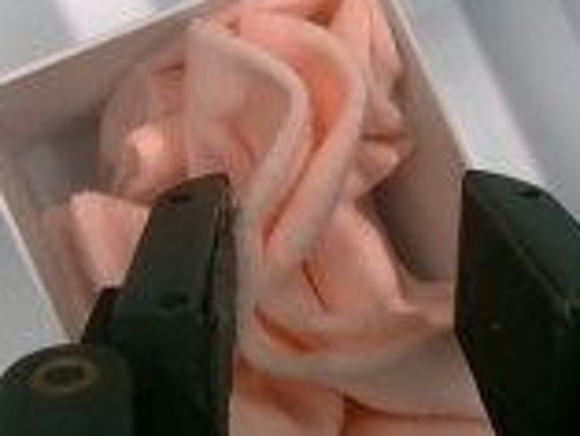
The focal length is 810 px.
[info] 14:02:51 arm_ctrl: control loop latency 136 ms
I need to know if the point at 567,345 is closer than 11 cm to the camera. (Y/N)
Y
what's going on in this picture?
a black two-jawed gripper is held open over a crumpled peachy-pink cloth sitting in a white box.
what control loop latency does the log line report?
it reports 136 ms.
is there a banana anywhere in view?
no, there's no banana in view.
